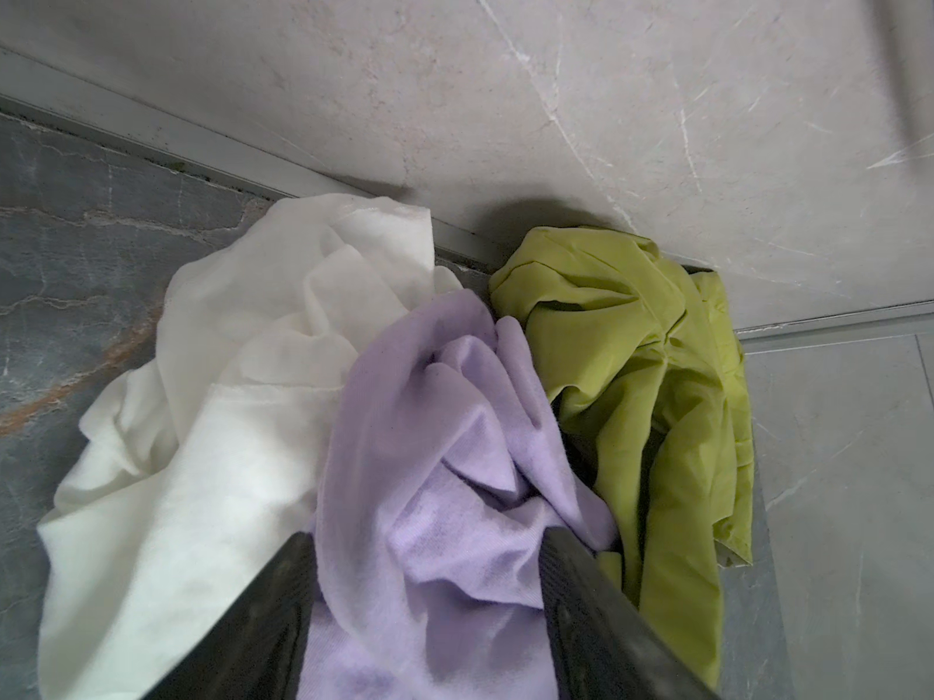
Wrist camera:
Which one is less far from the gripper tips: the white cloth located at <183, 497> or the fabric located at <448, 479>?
the fabric
